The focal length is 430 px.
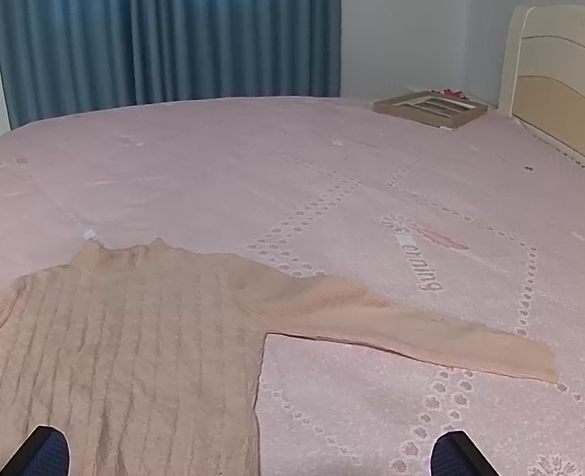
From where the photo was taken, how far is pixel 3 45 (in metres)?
1.900

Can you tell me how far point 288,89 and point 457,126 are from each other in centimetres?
108.2

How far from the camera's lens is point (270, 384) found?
0.449 metres

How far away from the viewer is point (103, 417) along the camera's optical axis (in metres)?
0.384

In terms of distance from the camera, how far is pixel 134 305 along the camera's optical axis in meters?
0.550

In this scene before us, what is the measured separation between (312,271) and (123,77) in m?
2.004

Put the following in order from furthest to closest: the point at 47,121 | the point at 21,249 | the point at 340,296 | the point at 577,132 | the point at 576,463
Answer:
1. the point at 47,121
2. the point at 577,132
3. the point at 21,249
4. the point at 340,296
5. the point at 576,463

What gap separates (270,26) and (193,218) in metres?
1.746

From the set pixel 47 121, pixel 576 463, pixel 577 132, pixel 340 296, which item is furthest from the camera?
pixel 47 121

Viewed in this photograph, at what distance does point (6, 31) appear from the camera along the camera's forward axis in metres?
1.867

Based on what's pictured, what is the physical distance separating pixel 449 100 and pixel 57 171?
5.472ft

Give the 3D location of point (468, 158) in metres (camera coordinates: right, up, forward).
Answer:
(0.516, 0.248, 1.194)

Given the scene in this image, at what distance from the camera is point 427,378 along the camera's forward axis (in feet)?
1.534

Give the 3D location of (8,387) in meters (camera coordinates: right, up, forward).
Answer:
(-0.332, -0.164, 0.407)

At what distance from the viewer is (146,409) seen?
40.0 centimetres

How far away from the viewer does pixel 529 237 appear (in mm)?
799

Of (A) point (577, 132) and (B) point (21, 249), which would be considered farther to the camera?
(A) point (577, 132)

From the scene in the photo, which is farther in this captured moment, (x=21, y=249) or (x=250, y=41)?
(x=250, y=41)

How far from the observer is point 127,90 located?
2185 millimetres

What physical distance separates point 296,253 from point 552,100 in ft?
4.725

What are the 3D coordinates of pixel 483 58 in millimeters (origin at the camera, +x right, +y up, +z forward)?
(1044, 1010, 2076)

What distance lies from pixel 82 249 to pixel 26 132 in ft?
3.859

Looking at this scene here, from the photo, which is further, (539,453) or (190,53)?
(190,53)
